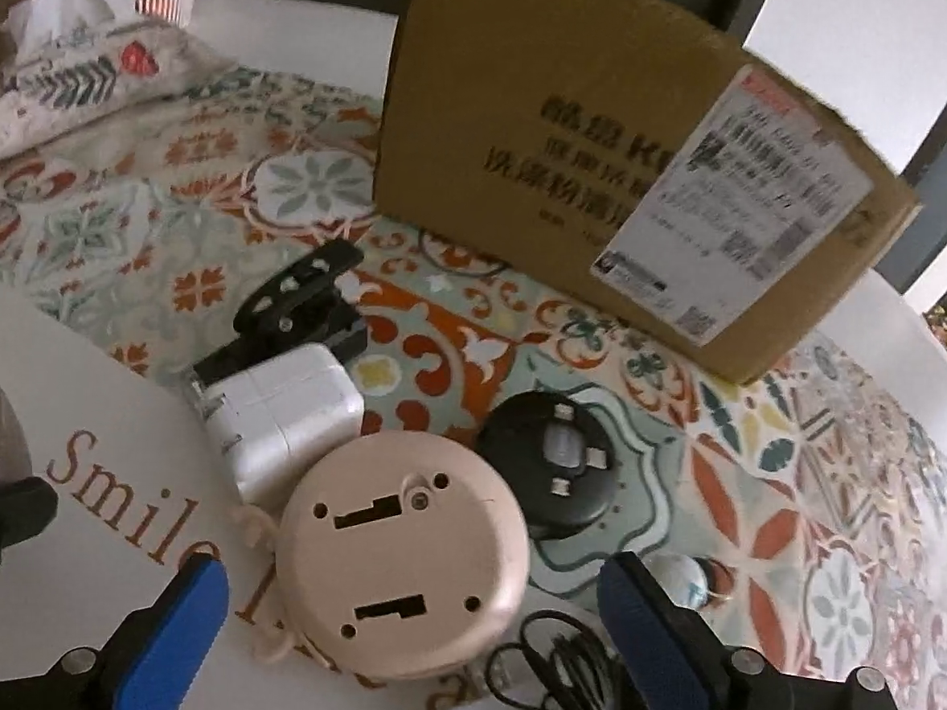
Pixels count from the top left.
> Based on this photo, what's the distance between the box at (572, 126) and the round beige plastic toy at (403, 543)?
I get 16.6cm.
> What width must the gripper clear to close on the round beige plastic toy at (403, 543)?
About 6.9cm across.
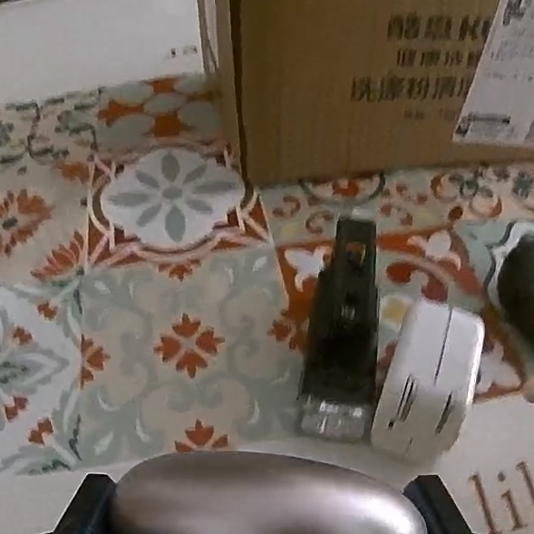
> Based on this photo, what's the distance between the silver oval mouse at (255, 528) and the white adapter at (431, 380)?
I get 10.2cm.
